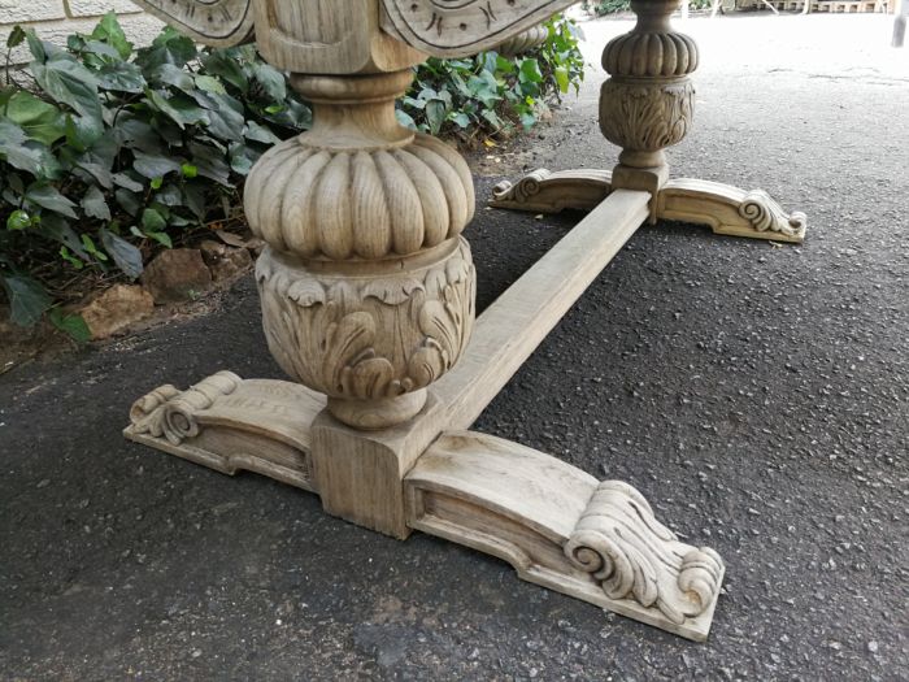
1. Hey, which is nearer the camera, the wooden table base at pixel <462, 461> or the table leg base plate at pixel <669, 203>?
wooden table base
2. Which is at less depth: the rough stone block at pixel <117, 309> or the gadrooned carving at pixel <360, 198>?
gadrooned carving
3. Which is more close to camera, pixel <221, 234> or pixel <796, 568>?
pixel <796, 568>
